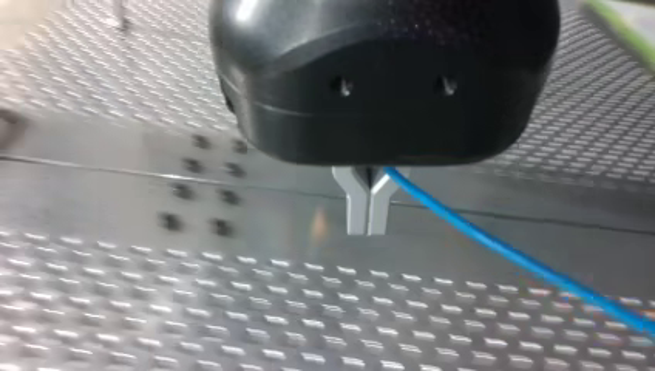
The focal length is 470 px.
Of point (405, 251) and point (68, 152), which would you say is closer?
point (405, 251)

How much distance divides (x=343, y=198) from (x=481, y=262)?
10.3 centimetres

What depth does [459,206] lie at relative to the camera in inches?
13.70

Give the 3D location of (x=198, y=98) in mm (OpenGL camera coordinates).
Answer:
(-118, 89, -412)

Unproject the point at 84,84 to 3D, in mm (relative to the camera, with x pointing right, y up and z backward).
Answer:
(-213, 99, -405)

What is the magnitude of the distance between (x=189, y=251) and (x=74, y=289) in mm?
62

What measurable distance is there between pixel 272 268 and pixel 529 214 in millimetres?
199

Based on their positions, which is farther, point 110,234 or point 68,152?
point 68,152

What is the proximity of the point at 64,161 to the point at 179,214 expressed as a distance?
9.7 cm

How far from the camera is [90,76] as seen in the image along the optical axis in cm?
41.5

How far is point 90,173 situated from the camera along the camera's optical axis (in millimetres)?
321

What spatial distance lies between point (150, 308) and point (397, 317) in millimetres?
134

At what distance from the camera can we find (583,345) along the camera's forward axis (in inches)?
10.49

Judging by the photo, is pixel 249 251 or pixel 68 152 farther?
pixel 68 152

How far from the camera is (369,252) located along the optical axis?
0.300 metres

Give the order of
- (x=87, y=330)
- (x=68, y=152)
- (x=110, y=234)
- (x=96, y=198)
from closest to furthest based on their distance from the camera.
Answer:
(x=87, y=330), (x=110, y=234), (x=96, y=198), (x=68, y=152)

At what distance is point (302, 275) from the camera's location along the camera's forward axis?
27.8cm

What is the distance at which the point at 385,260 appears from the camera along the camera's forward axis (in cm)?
29.6

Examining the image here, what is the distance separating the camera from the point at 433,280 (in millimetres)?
290

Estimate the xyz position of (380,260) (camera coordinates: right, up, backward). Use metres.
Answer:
(0.030, -0.038, -0.296)

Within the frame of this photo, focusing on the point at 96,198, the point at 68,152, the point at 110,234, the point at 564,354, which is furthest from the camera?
the point at 68,152

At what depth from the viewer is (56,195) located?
0.985ft

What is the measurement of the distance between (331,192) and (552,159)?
21.1 centimetres
